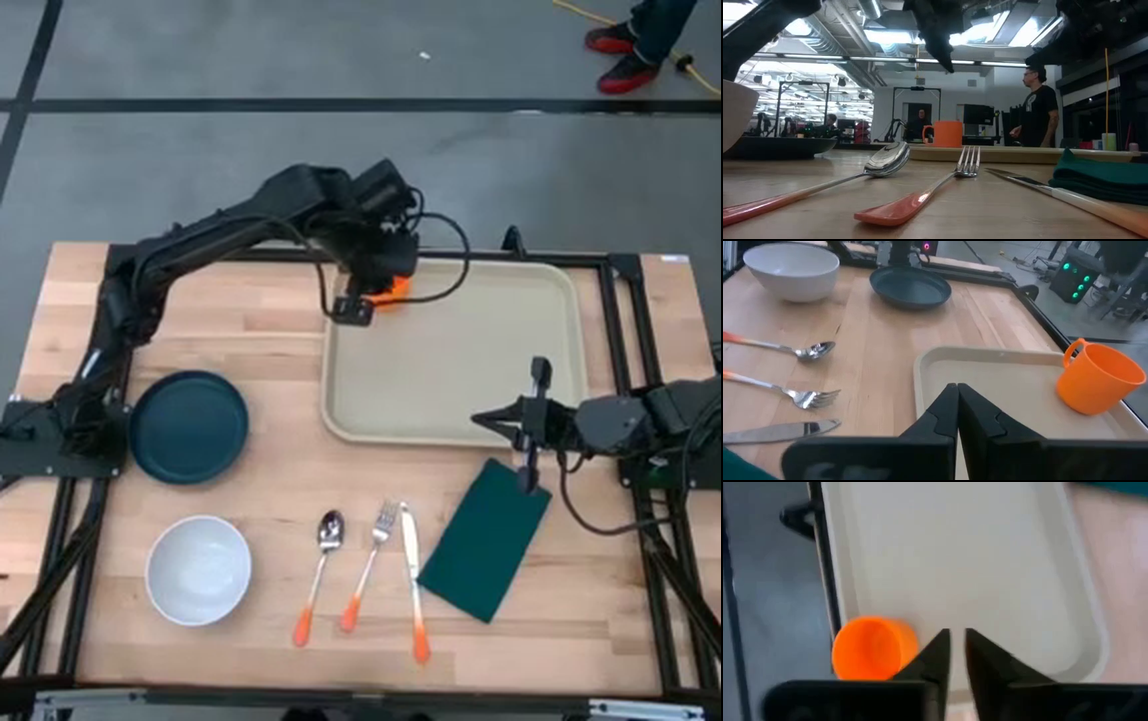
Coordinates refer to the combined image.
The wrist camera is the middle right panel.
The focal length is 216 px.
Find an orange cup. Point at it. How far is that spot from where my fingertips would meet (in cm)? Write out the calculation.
Where the fingertips would meet: pixel (955, 397), depth ~ 10.9 cm
Orange cup: pixel (1096, 379), depth ~ 31.2 cm
Forward = object depth - fingertip depth = 31.2 - 10.9 = 20.3 cm
Right of the fingertips ~ 22.6 cm
Down from the fingertips ~ 0.9 cm
Distance = sqrt(forward**2 + right**2 + down**2) = sqrt(20.3**2 + 22.6**2 + 0.9**2) = 30.4 cm
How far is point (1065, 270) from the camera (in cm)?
306.3
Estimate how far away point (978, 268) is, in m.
0.74
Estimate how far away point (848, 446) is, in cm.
3.4
